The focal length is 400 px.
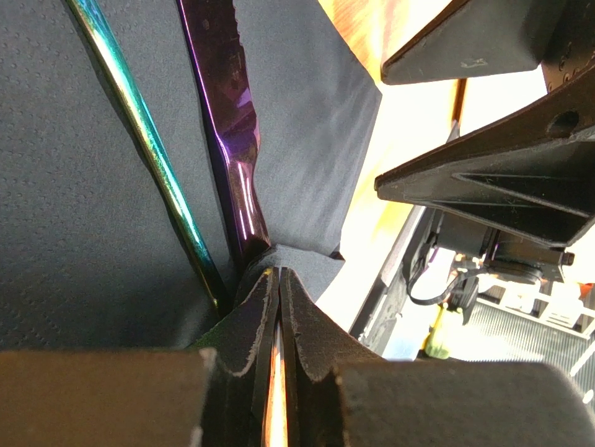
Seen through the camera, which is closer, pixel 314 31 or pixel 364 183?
pixel 314 31

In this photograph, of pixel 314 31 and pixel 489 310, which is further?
pixel 489 310

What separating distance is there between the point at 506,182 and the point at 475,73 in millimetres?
82

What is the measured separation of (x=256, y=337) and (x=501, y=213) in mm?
135

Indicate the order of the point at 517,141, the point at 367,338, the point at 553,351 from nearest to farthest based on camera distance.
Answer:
1. the point at 517,141
2. the point at 367,338
3. the point at 553,351

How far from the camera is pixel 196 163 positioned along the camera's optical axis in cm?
11.1

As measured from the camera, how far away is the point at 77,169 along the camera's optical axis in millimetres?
81

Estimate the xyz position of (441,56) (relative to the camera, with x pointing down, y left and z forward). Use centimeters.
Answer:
(-8.3, -7.2, 20.3)

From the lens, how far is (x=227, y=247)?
0.136m

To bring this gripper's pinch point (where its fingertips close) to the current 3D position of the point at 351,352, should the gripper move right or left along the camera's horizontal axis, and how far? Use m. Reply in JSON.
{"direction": "right", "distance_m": 0.018}

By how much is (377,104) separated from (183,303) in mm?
163

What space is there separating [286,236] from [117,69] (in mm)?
107

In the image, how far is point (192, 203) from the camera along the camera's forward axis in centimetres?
11.4

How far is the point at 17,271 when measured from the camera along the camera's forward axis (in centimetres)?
7.5

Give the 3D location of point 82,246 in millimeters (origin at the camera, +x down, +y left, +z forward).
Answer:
(5, 48, 87)

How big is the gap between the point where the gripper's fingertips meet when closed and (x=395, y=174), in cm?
6.9

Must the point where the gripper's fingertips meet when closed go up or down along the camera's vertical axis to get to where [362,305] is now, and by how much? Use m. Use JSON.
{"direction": "down", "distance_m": 0.051}

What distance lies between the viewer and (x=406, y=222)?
400 mm

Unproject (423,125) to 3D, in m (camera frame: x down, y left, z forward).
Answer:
(-0.083, -0.105, 0.344)

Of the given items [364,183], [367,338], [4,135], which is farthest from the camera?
[367,338]

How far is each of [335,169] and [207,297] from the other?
99 millimetres

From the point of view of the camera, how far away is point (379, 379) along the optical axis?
0.105 feet

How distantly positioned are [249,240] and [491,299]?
4.736 metres

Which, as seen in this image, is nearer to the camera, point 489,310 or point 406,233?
point 406,233

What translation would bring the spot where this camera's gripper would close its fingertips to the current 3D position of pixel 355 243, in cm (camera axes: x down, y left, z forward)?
(-0.7, -4.5, 12.0)

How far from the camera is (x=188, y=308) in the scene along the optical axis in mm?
126

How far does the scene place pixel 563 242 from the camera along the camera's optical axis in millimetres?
164
